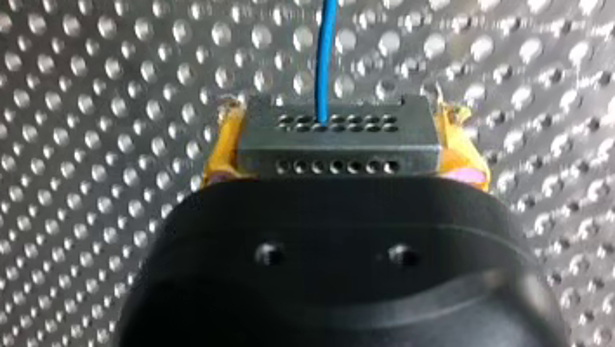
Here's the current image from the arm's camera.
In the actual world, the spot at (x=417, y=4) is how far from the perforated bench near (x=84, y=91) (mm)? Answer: Looks like 179 millimeters.
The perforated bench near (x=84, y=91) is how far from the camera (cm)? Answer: Estimated at 28 centimeters.
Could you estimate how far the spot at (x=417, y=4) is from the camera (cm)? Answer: It's 22 centimeters away.
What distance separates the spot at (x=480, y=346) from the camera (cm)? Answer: Depth: 6 centimeters.
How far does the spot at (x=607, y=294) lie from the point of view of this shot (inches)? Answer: Maybe 10 inches.
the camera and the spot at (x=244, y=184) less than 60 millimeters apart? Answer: No.
